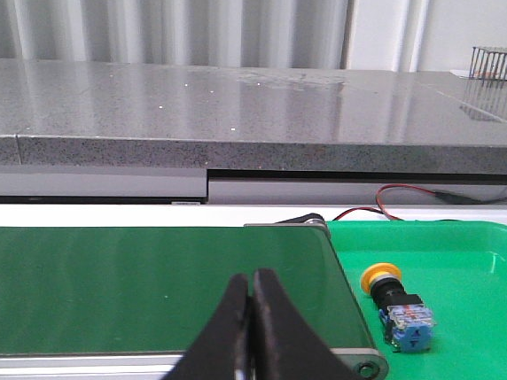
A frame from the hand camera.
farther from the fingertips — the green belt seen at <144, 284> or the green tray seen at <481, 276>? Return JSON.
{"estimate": "green tray"}

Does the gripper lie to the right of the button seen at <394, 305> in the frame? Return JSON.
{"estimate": false}

